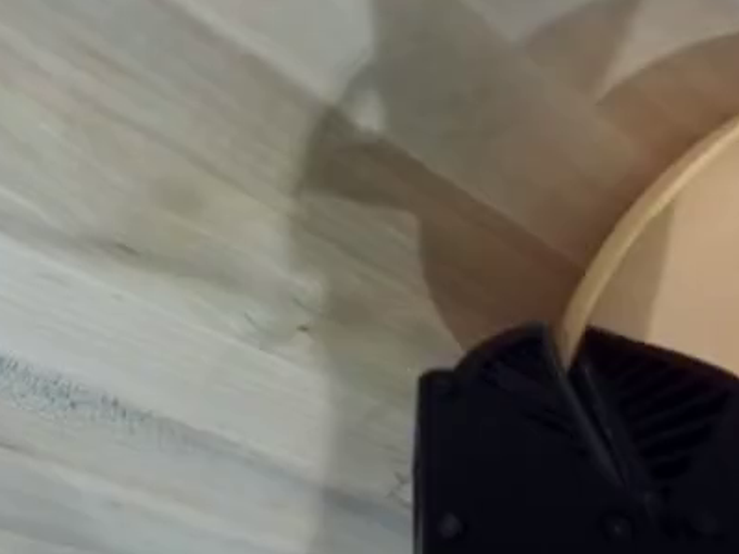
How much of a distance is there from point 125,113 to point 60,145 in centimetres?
2.3

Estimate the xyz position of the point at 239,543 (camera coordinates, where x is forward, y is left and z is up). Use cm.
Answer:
(31.2, 6.0, -12.4)

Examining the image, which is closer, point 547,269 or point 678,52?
point 678,52

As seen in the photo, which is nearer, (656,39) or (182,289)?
(656,39)

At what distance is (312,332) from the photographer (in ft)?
0.833

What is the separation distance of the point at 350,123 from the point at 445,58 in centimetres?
3.5

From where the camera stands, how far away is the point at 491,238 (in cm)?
24.0

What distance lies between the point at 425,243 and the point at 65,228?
0.119m

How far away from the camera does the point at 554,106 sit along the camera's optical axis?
0.714 ft

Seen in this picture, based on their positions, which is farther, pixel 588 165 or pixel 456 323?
pixel 456 323

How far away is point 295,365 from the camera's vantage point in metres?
0.262

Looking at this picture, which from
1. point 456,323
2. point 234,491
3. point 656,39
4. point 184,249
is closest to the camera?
point 656,39

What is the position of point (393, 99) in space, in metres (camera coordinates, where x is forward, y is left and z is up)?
(0.212, -0.008, 0.055)

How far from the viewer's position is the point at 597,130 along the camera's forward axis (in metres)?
0.223

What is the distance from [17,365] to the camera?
0.249m

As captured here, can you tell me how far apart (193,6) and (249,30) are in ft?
0.052

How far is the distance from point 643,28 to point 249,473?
226 mm

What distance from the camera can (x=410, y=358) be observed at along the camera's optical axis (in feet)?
0.871

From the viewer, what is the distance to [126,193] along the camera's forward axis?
219 mm

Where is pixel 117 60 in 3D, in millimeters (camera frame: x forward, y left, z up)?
(199, 71, 61)

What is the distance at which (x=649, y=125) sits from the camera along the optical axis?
22.3 centimetres

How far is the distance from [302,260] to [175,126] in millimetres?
60

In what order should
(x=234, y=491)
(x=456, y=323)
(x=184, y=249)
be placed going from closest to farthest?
(x=184, y=249), (x=456, y=323), (x=234, y=491)
